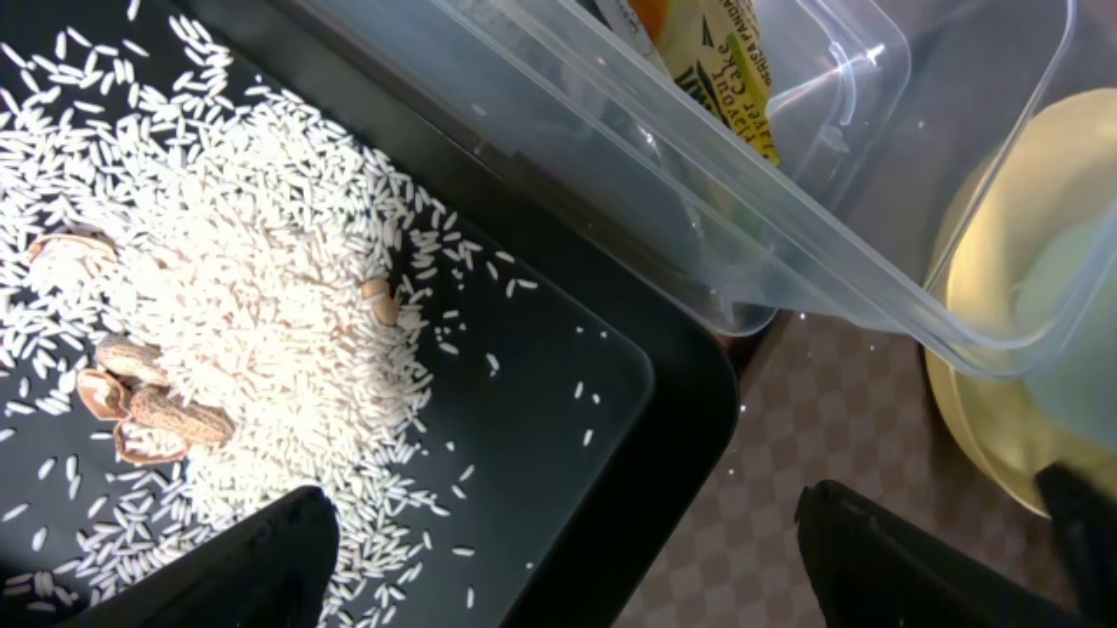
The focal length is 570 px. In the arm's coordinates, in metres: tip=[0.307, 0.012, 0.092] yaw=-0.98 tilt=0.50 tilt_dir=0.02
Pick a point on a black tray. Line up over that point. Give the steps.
Black tray: pixel (576, 506)
Where the gripper would land: (475, 403)
Offset right in the picture: about 0.037 m
Offset up in the picture: about -0.039 m
Picture right, in the arm's axes = (cos(yaw), sin(yaw)) = (cos(-0.98), sin(-0.98)) = (0.557, -0.830)
Picture up, in the arm's axes = (-sin(yaw), cos(yaw)) = (0.830, 0.557)
Move = offset right * picture right + offset up * picture up = 0.037 * (0.557, -0.830) + (-0.039) * (0.830, 0.557) = (-0.012, -0.052) m
Target = tip + move = (0.307, 0.012) + (-0.012, -0.052) = (0.295, -0.040) m
Distance to move = sqrt((-0.012)^2 + (-0.052)^2) = 0.053 m
Lined up already (within 0.02 m)? 0.053 >= 0.02, so no
